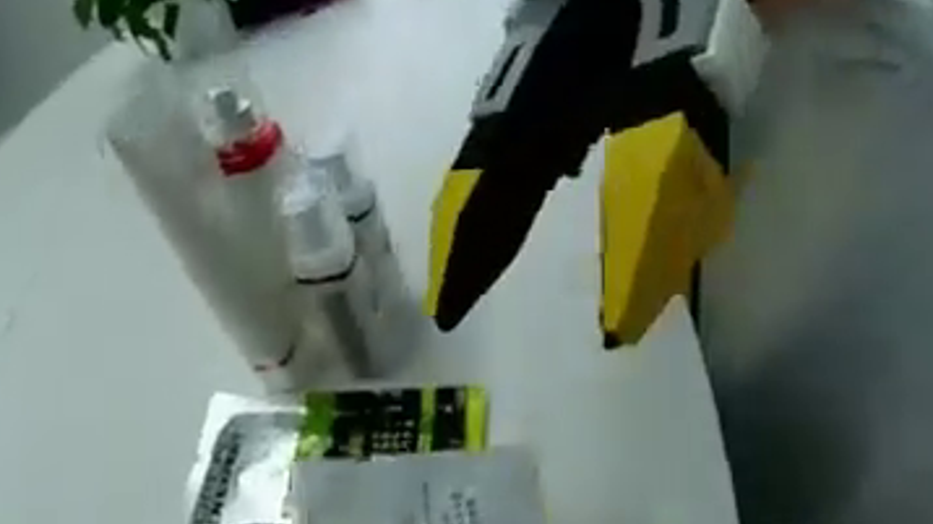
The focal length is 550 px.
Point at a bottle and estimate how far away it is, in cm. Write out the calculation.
Pixel: (329, 272)
Opposite edges: (301, 290), (366, 263)
Apparent span = √((366 − 301)² + (290 − 263)²) = 70 px
Real span ≈ 3.2 cm
Depth = focal length × real span / apparent span = 550 × 3.2 / 70 = 25.1 cm
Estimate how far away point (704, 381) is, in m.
0.263
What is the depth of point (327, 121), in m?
0.531
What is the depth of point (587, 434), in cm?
26.1
